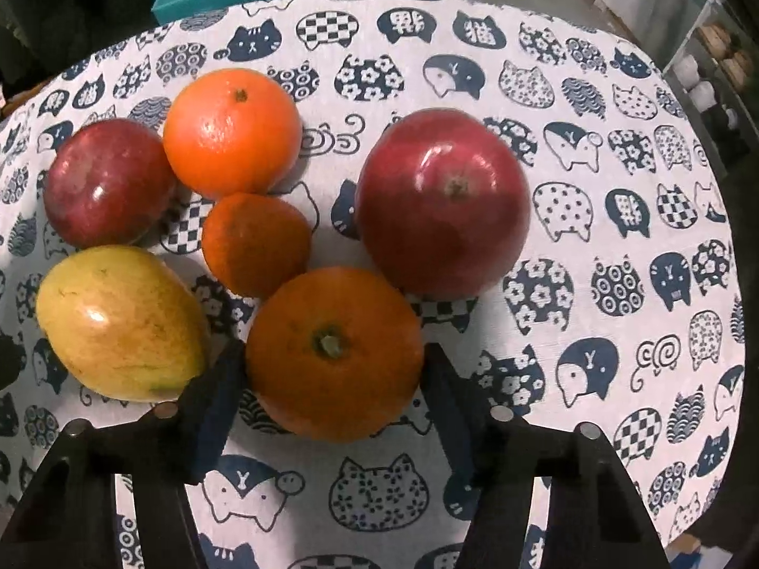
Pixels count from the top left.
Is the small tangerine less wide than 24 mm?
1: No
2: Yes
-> 1
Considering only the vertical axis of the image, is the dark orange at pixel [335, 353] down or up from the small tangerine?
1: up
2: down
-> 2
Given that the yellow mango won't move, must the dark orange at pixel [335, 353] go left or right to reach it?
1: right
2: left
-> 2
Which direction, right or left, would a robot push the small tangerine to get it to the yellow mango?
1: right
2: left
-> 2
